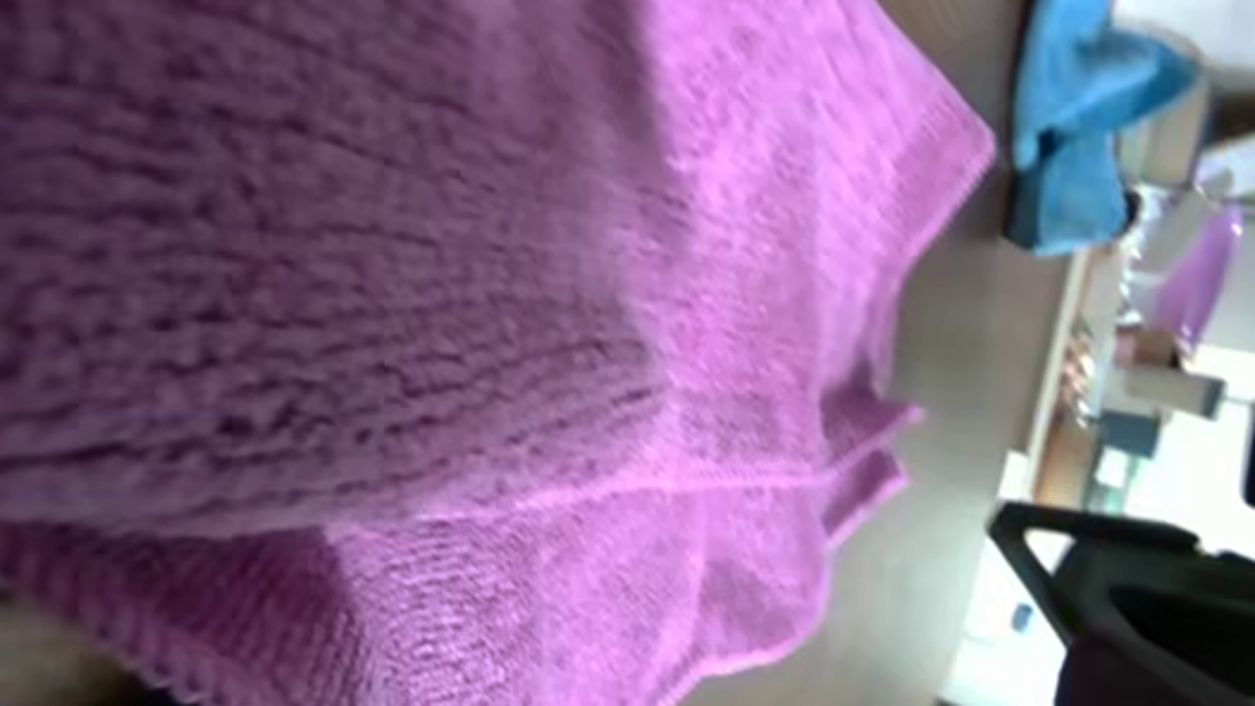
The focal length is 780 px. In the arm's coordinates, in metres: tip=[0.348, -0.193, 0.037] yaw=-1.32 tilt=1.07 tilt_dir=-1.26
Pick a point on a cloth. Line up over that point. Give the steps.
Cloth: pixel (433, 234)
Spot straight below the gripper: (431, 551)
Error right in the image ≈ 0.006 m
Error up in the image ≈ 0.046 m
Image right, in the arm's axes = (cos(yaw), sin(yaw)) = (cos(-1.32), sin(-1.32)) = (0.248, -0.969)
Image up, in the arm's axes = (-sin(yaw), cos(yaw)) = (0.969, 0.248)
Move = error right · image right + error up · image up = 0.006 · (0.248, -0.969) + 0.046 · (0.969, 0.248) = (0.046, 0.006) m
Goal = tip + move = (0.348, -0.193) + (0.046, 0.006) = (0.394, -0.187) m
Distance to move = √(0.046² + 0.006²) = 0.046 m
Lined up to begin with (within 0.02 m)? 0.046 ≥ 0.02, so no
